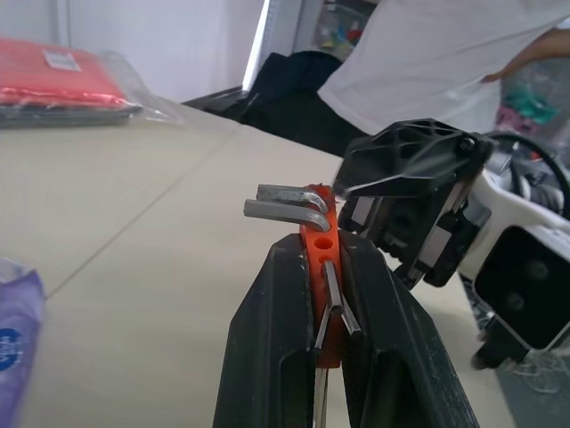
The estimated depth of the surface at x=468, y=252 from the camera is 0.153 meters.
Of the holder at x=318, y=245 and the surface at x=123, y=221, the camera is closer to the holder at x=318, y=245.
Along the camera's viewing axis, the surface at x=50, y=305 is 0.260 meters out.
